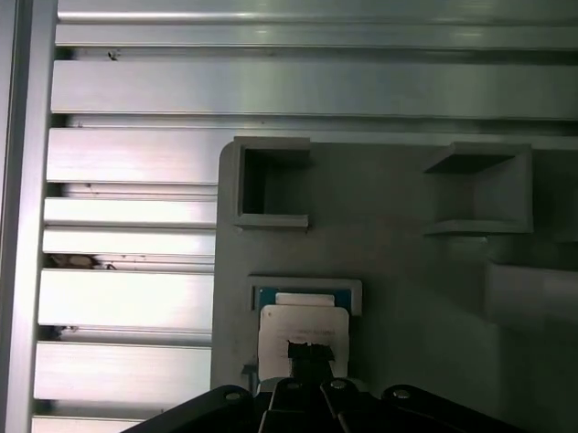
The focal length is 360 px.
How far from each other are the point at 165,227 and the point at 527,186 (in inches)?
6.93

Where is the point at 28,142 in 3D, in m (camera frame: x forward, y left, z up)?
(0.204, 0.148, 0.043)

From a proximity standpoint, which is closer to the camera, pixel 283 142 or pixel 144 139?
pixel 283 142

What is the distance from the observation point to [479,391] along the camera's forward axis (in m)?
0.183

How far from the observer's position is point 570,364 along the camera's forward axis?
182 mm

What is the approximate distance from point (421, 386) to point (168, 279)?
14.4 centimetres

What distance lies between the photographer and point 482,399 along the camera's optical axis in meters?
0.183

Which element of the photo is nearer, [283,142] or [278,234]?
[283,142]

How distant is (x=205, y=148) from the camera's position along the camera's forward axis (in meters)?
0.200

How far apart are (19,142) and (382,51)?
0.697 ft

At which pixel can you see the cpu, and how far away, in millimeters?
[302, 327], 172 millimeters

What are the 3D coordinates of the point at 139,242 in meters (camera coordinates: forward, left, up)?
(0.199, 0.083, -0.014)

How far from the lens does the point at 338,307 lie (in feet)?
0.570

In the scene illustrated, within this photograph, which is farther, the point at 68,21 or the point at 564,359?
the point at 68,21

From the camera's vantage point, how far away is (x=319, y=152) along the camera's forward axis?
0.634ft

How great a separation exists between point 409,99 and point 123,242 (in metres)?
0.177

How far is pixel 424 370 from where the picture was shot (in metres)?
0.184

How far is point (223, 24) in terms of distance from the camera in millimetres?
207
